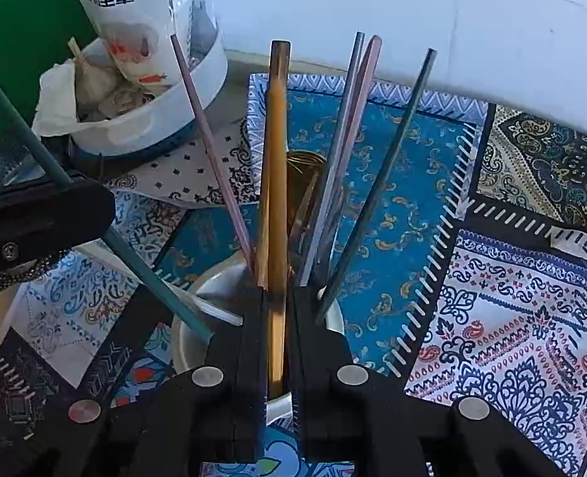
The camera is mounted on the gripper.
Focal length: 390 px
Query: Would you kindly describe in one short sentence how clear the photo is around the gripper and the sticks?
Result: The gripper and sticks are clear enough to make out easily.
Query: Give me the range from the camera to the surface at (543, 104). (Unit: cm) Roughly is fine.
Result: 28 cm
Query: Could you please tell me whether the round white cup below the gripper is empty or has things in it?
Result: It has sticks in it
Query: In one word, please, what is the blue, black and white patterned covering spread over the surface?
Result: Cloth
Query: What's the camera's distance to the round metal utensil cup at (218, 291), in cm? Roughly is fine.
Result: 22 cm
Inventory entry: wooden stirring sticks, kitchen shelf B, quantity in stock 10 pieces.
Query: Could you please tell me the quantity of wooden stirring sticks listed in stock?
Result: 10 pieces
Query: How far is the surface at (236, 181) from the round metal utensil cup at (218, 291), in cm? Roughly is fine.
Result: 17 cm
Query: What's the distance from my viewpoint to the surface at (224, 128), in cm? Roughly is fine.
Result: 39 cm
